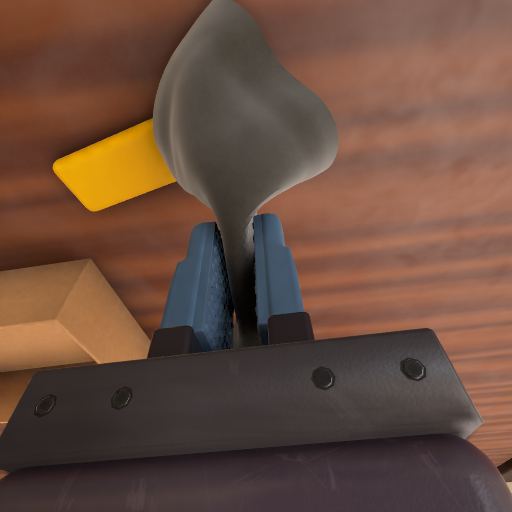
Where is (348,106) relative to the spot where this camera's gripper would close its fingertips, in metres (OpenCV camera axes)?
(0.063, -0.090, 0.048)

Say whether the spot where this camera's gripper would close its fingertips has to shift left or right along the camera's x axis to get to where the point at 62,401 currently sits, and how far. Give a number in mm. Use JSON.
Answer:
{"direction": "left", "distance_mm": 37}

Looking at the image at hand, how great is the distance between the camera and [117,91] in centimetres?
16.8

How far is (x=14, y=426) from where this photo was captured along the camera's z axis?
0.06 metres

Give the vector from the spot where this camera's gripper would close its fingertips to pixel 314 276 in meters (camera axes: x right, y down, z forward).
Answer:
(0.062, 0.022, 0.148)

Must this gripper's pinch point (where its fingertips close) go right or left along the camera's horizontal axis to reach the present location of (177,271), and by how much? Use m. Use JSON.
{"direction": "left", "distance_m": 0.021}

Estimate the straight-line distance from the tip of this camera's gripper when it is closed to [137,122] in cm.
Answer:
11.6

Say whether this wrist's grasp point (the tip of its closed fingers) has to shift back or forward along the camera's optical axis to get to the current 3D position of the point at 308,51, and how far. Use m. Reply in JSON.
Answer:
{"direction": "forward", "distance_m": 0.028}

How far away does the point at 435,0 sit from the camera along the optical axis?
0.15 m

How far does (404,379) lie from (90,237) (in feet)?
0.81

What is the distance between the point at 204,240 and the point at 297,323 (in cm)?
5.1

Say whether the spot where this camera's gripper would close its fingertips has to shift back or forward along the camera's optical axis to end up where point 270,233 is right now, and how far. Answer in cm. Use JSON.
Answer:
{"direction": "back", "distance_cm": 2.5}

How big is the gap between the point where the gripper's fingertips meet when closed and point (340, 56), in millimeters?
125

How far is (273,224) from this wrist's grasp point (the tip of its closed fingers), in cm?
2.6

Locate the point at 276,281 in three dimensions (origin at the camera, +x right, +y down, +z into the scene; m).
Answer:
(0.006, 0.008, 0.089)

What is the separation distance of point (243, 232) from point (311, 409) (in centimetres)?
6.4

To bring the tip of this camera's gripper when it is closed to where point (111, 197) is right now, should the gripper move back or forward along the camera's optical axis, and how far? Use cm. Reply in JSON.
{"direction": "forward", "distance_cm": 6.8}

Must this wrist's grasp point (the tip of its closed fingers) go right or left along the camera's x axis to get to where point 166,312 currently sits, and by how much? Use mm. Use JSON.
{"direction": "left", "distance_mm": 21}

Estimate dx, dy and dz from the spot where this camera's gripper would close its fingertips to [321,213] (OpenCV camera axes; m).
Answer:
(0.058, -0.032, 0.100)

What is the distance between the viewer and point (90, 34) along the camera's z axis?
151mm
